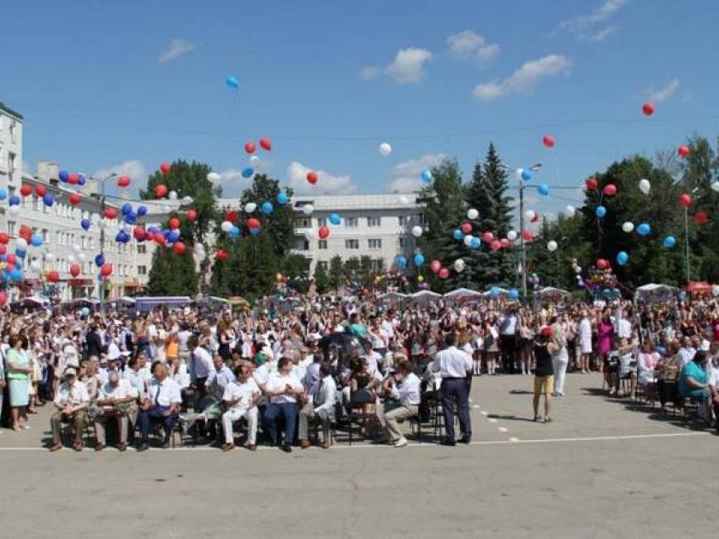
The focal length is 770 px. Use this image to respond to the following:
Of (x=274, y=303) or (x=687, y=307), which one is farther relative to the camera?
(x=274, y=303)

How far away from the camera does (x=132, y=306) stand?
49000mm

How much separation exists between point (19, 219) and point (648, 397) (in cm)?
5641

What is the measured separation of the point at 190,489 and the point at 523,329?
13537mm

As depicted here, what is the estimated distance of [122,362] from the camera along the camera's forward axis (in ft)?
59.5

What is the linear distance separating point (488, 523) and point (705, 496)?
254 cm

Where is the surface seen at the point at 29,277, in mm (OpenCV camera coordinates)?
(-25178, 589, 58750)

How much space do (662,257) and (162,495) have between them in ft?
183

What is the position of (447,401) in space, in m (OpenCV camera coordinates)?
(1.31, 1.97, 11.45)

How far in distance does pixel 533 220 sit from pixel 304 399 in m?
18.5

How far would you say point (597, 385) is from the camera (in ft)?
59.0

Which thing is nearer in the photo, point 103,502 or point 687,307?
point 103,502

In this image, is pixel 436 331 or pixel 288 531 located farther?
pixel 436 331

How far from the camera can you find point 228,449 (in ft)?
37.1

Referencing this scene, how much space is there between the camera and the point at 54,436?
11.6 metres

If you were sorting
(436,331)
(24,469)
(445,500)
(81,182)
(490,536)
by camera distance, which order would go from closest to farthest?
(490,536) → (445,500) → (24,469) → (436,331) → (81,182)

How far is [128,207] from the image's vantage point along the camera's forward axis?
26.3m

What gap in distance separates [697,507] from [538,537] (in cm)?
201

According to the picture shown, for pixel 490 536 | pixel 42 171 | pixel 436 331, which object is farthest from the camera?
pixel 42 171

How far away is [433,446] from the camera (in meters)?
11.4

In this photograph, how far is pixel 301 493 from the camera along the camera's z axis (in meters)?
8.55

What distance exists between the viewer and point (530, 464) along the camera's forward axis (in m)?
9.90

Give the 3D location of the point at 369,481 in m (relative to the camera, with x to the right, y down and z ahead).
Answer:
(0.12, 2.50, 9.09)
